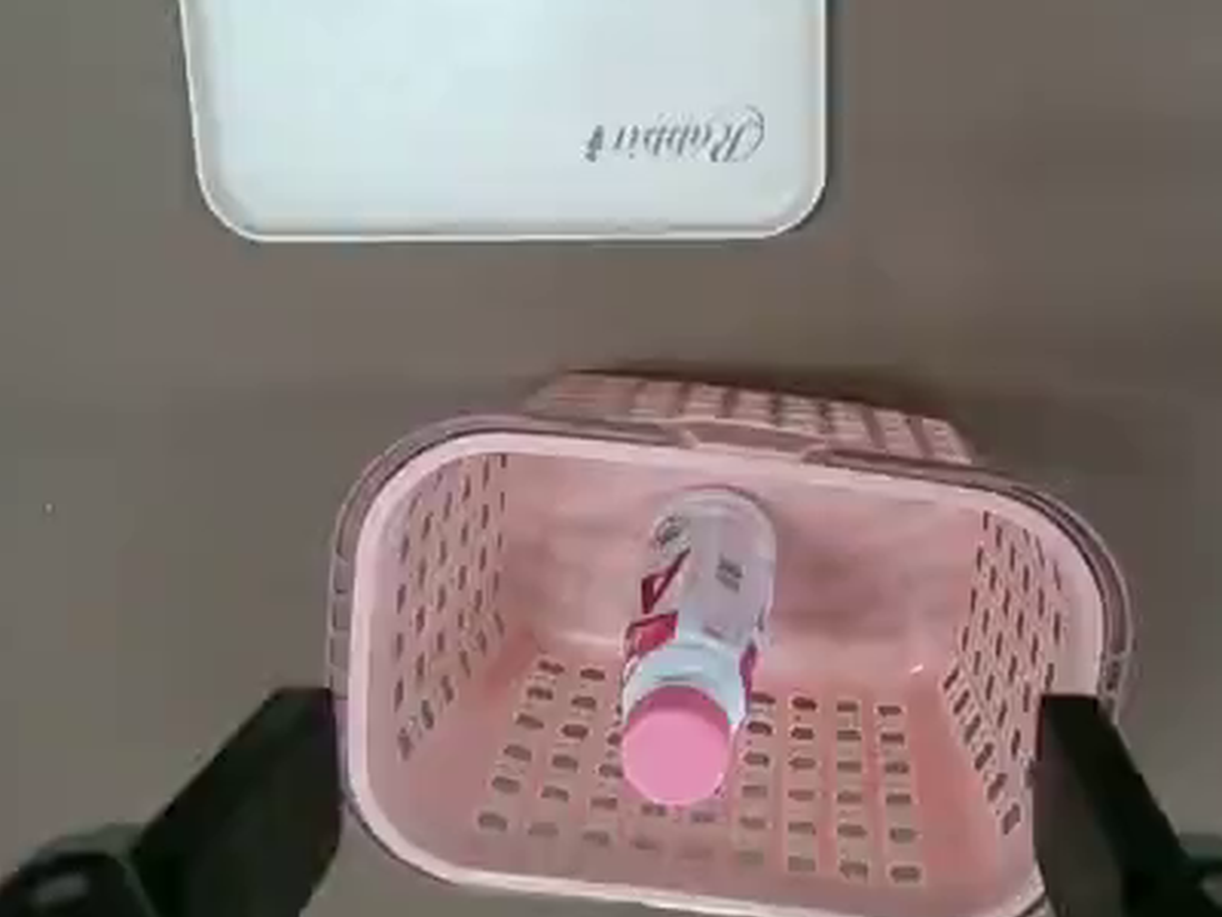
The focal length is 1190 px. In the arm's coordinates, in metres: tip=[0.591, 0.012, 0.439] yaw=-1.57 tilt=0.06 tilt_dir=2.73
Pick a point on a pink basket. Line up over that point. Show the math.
Pink basket: at (435, 854)
Going straight down, the gripper lands at: (777, 266)
Error right in the image: about -0.135 m
Error up in the image: about -0.218 m
Image right, in the arm's axes = (cos(yaw), sin(yaw)) = (cos(-1.57), sin(-1.57)) = (0.001, -1.000)
Image up, in the arm's axes = (-sin(yaw), cos(yaw)) = (1.000, 0.001)
Move = error right * image right + error up * image up = -0.135 * (0.001, -1.000) + (-0.218) * (1.000, 0.001) = (-0.218, 0.135) m
New position = tip + move = (0.591, 0.012) + (-0.218, 0.135) = (0.373, 0.147) m
Distance to move = sqrt((-0.218)^2 + 0.135^2) = 0.256 m
Lined up to begin with (within 0.02 m)? 0.256 >= 0.02, so no
